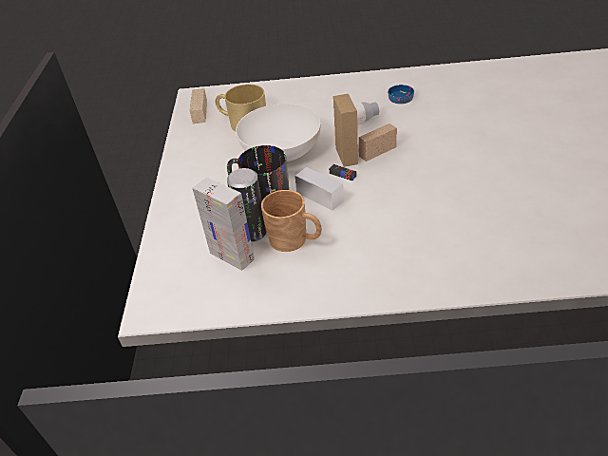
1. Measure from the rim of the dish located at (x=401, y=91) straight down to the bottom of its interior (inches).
roughly 0.6 inches
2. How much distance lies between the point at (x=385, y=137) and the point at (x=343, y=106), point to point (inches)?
roughly 4.9 inches
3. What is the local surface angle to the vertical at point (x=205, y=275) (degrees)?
roughly 90°
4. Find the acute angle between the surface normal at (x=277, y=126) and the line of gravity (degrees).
roughly 43°
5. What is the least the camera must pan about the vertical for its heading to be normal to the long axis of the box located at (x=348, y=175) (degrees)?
roughly 33°
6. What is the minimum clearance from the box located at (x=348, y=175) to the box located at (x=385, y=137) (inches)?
roughly 2.1 inches
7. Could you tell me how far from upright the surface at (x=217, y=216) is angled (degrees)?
roughly 0°
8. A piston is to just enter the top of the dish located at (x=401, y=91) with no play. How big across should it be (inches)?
roughly 2.4 inches
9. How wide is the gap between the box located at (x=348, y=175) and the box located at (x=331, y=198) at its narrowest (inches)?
roughly 2.0 inches
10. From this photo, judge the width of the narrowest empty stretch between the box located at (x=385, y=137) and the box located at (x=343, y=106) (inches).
roughly 0.3 inches
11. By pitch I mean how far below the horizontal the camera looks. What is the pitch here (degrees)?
roughly 42°
